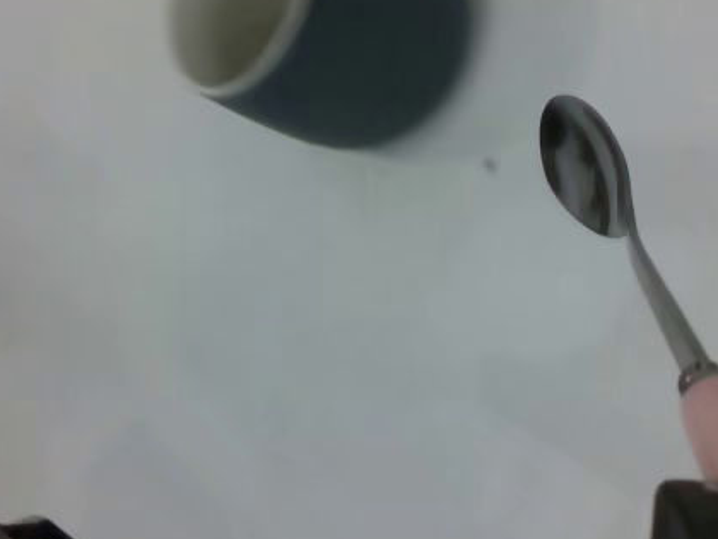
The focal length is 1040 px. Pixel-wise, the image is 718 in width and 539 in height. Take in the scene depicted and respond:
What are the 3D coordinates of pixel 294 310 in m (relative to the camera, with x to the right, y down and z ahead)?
(-0.028, 0.018, 0.458)

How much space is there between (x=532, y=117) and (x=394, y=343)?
10.4cm

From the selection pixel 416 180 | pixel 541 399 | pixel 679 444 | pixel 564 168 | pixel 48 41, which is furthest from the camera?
pixel 48 41

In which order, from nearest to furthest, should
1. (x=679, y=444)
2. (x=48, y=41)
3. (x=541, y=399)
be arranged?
(x=679, y=444), (x=541, y=399), (x=48, y=41)

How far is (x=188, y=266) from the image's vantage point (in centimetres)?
51.6

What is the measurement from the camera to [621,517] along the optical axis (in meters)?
0.34

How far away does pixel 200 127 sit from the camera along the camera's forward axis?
1.713 feet

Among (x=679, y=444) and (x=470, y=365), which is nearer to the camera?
(x=679, y=444)

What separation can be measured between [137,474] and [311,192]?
17.9cm

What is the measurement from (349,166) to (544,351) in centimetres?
12.8

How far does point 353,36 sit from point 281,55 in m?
0.03

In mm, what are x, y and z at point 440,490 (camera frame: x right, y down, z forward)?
(31, 83, 392)

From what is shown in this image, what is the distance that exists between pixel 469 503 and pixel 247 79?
0.17 metres

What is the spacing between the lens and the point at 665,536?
0.12 m

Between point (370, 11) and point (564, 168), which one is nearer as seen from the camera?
point (564, 168)

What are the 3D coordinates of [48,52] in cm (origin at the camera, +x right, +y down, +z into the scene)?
(-18.9, -13.3, 63.9)

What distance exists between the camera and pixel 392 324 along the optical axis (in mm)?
418

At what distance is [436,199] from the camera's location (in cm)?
40.9

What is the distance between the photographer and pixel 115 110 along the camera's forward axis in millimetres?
579

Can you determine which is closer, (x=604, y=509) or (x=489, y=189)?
(x=604, y=509)

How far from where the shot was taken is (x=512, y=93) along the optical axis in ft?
1.28

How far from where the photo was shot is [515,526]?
36.7cm

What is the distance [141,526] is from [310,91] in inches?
10.45
